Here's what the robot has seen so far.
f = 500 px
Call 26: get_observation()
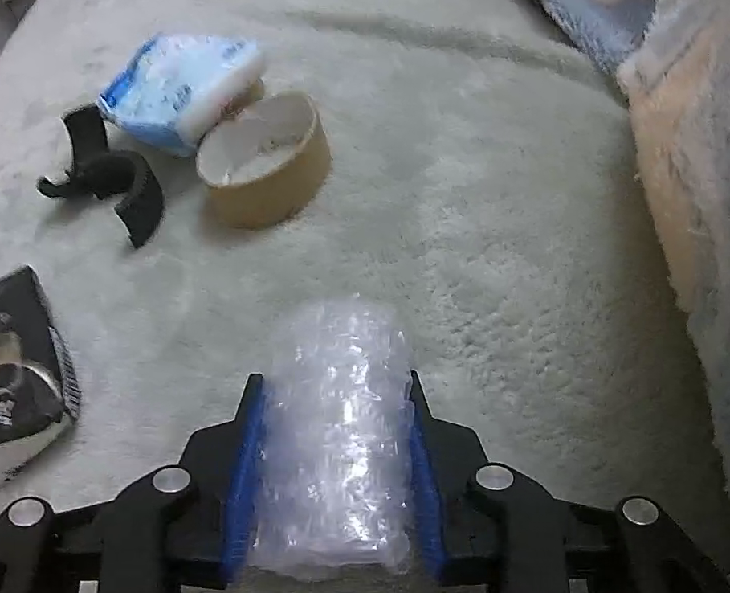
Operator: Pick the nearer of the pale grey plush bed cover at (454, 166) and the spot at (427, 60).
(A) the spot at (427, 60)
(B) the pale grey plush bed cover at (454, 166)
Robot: B
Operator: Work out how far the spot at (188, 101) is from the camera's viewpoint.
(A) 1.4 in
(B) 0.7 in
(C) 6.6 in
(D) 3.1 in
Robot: C
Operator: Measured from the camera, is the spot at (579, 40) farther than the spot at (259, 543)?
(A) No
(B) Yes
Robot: B
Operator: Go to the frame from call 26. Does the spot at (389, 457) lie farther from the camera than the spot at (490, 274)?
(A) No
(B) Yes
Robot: A
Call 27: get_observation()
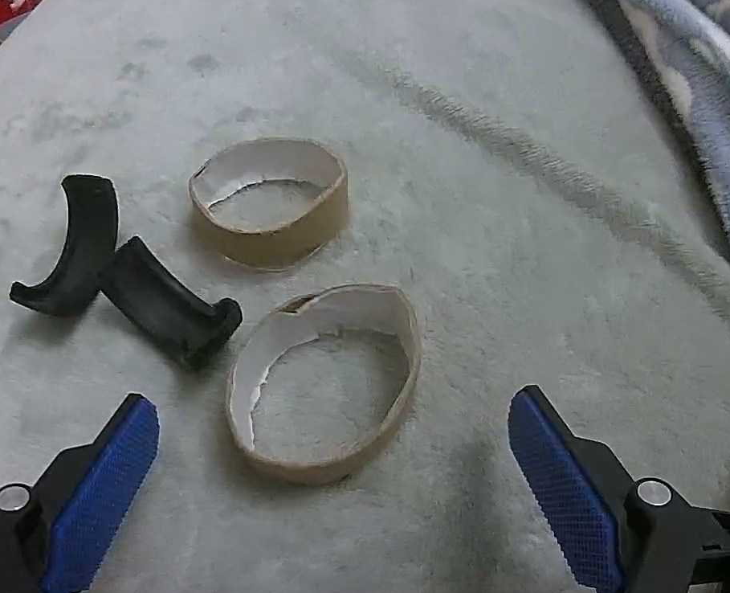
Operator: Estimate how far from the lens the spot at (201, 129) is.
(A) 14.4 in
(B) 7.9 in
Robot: B
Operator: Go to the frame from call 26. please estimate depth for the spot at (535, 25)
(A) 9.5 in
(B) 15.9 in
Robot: A
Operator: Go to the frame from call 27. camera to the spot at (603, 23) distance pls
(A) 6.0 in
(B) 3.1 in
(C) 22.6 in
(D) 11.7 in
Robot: D
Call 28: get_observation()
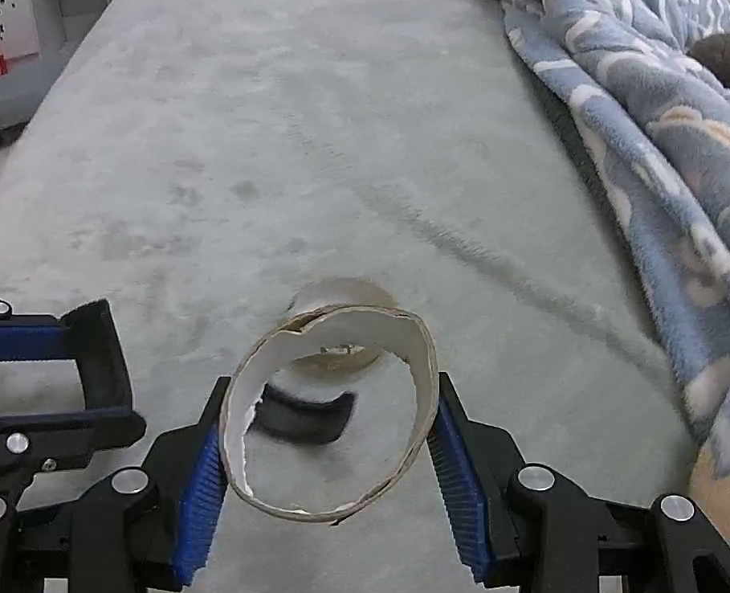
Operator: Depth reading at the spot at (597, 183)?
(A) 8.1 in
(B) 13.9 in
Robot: B
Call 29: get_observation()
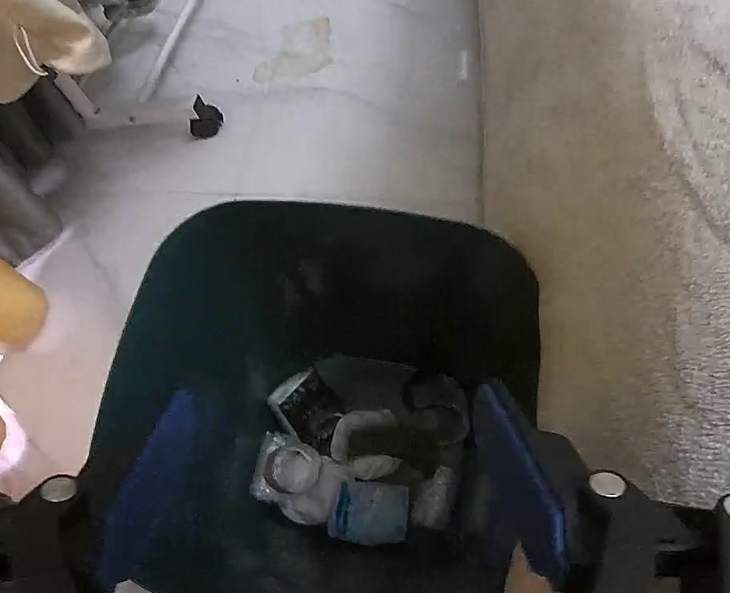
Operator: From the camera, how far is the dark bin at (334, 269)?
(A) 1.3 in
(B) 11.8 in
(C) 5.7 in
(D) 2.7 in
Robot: B
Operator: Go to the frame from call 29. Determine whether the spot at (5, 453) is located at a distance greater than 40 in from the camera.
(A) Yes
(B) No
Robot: B
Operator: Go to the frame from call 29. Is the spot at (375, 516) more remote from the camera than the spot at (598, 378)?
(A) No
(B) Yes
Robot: B
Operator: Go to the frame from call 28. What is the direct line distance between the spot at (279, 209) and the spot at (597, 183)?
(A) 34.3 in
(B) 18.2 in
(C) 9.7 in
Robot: C
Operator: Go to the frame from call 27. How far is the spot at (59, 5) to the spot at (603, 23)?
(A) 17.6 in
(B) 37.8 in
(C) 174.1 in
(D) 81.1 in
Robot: A
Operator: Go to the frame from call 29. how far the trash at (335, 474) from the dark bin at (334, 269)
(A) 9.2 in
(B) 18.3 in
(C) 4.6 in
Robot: A
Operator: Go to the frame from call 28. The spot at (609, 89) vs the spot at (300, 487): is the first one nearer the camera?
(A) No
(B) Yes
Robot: A
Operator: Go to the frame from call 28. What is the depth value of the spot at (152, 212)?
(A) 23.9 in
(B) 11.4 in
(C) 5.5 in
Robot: B
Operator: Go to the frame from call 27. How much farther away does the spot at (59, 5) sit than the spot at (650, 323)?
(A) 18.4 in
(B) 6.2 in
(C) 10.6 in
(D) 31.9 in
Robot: B
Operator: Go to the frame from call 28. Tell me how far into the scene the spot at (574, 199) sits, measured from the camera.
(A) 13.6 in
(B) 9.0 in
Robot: A
